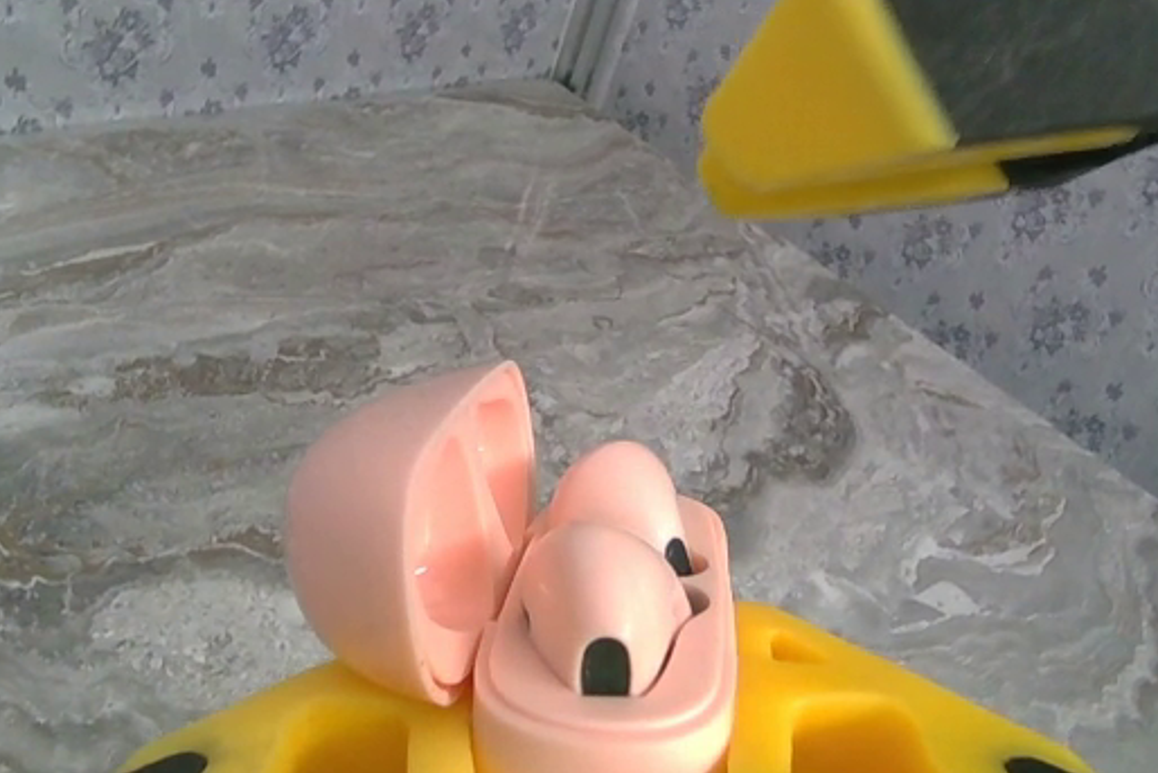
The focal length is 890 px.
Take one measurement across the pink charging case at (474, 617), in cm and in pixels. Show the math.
Real span: about 3.3 cm
Edge pixels: (307, 617), (733, 617)
Span in pixels = 733 - 307 = 426 px
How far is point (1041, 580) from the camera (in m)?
0.47
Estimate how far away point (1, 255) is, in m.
0.41
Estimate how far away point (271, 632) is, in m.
0.31
